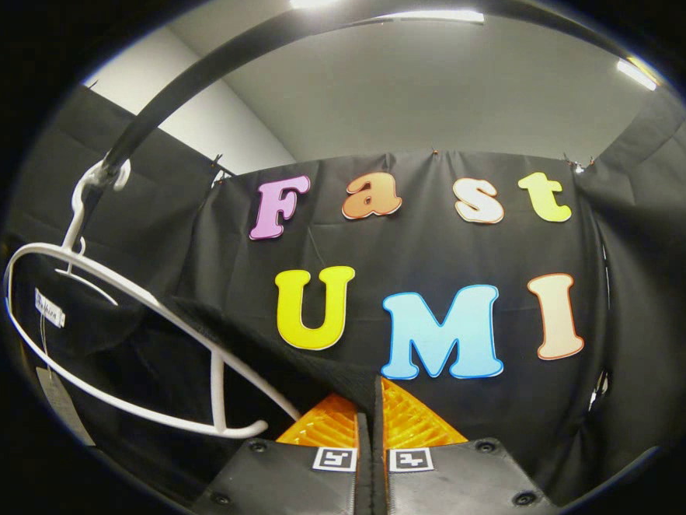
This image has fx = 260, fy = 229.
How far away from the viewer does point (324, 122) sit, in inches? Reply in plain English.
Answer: Point (324, 122) appears at a camera distance of 90 in.
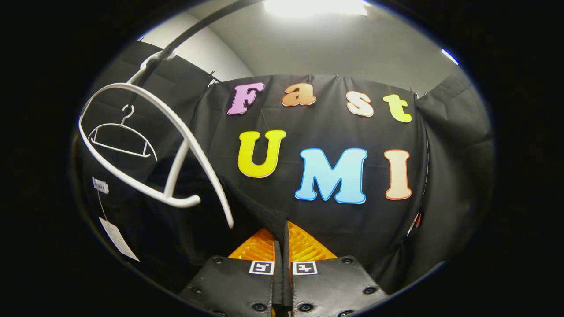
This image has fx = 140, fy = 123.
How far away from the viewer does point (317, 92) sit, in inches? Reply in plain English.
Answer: Point (317, 92) appears at a camera distance of 33 in.
